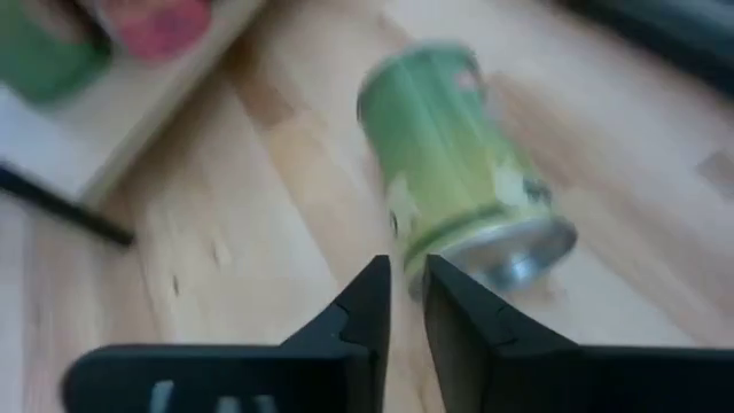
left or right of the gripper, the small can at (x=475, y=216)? right
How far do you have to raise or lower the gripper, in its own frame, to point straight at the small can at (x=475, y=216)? 0.9 cm up
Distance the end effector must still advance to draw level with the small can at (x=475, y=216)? roughly 2.0 cm
